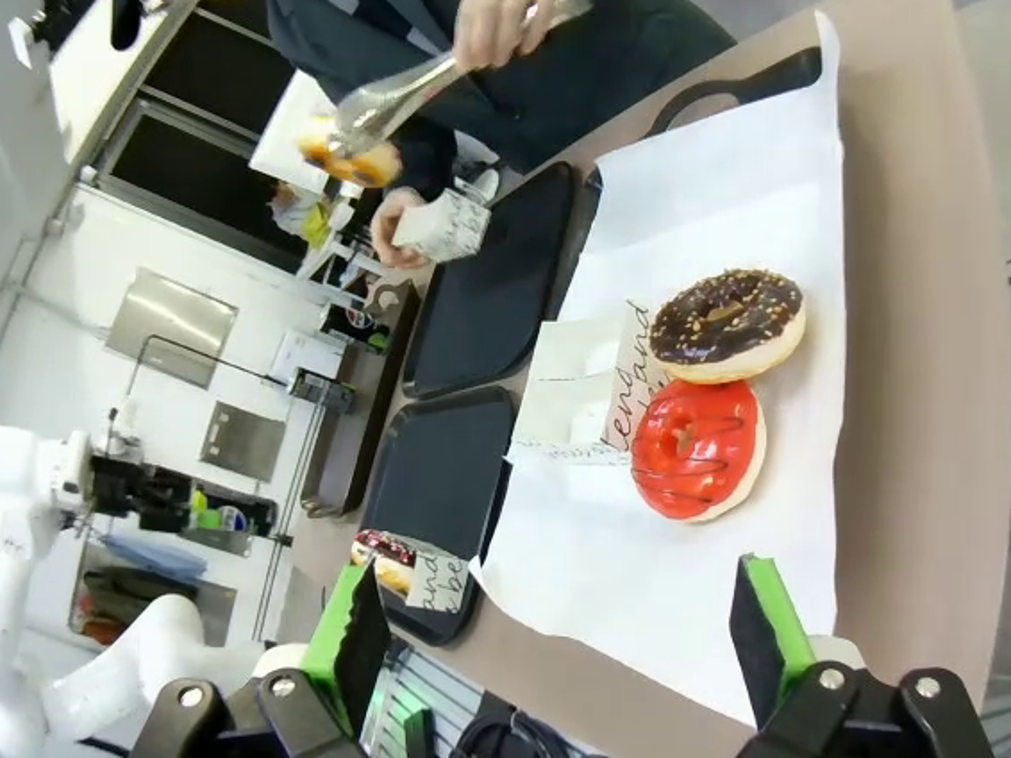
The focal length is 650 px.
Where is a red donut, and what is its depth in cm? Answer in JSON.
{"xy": [702, 437], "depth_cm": 35.9}
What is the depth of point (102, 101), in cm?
310.4
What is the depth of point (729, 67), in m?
0.51
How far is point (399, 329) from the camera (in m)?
0.99
